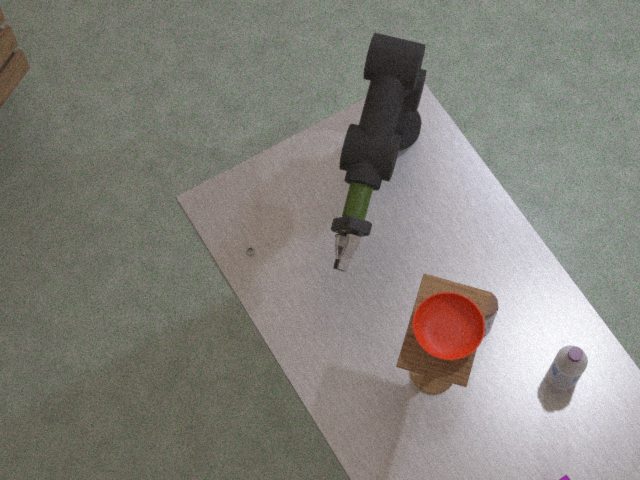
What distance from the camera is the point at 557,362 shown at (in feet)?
8.103

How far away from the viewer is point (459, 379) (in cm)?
227.5

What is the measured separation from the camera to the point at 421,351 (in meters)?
2.299

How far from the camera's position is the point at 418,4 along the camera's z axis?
3789mm

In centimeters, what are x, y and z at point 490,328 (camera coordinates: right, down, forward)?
(37.2, 19.3, 257.4)

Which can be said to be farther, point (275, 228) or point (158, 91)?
point (158, 91)

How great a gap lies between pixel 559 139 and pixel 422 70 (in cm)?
108.4

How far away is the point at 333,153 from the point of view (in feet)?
9.170

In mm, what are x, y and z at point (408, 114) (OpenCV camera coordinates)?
(204, -289, 2717)

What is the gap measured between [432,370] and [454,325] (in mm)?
102

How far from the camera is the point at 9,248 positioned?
3434 mm

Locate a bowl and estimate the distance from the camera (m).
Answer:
(448, 325), 2.317 m

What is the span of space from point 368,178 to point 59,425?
4.318 ft

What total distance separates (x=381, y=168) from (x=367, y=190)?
5.3 cm

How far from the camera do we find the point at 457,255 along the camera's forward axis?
2684 mm

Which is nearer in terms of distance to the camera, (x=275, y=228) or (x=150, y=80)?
(x=275, y=228)

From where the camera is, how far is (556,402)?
2540 mm

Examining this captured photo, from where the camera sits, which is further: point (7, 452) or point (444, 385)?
point (7, 452)
